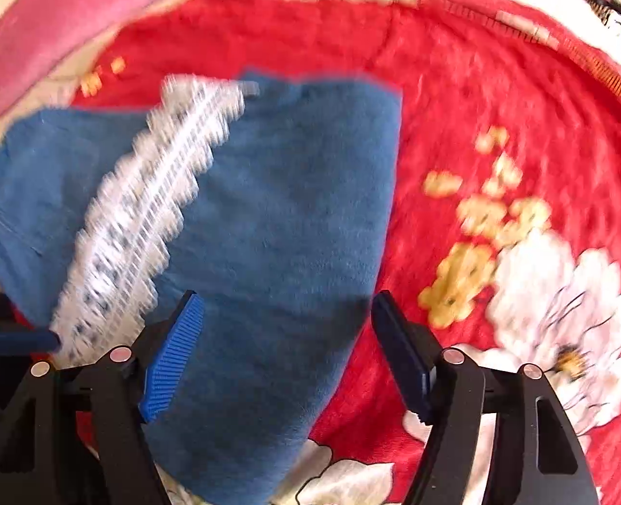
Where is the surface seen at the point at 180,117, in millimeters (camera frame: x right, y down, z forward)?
(-76, -79, 151)

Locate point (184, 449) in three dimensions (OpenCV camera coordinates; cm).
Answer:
(-5.4, 9.2, 10.6)

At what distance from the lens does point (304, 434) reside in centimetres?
10.9

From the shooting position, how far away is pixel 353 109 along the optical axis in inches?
5.79

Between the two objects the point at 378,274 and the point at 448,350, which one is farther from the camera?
the point at 378,274

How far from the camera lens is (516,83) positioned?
0.194 metres

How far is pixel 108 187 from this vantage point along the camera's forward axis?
14.3 centimetres

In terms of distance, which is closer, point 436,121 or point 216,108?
point 216,108

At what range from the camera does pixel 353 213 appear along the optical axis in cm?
13.9

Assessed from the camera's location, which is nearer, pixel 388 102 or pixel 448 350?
pixel 448 350

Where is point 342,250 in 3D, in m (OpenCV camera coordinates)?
(0.014, -0.001, 0.135)

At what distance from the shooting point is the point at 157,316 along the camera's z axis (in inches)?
5.06

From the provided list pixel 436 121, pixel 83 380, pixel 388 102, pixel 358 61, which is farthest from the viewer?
pixel 358 61

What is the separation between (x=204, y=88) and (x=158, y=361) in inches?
6.29

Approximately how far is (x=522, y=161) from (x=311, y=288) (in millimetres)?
167

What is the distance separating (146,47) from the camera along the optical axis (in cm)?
25.4

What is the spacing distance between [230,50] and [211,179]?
0.171 metres

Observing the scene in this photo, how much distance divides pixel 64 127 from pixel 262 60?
191 millimetres

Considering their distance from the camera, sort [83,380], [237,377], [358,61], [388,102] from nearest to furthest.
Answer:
[83,380], [237,377], [388,102], [358,61]

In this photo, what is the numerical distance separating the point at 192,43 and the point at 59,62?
45.3cm

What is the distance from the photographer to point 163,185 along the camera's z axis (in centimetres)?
14.2

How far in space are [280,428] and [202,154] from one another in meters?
0.141

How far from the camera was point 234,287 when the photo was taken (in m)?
0.134
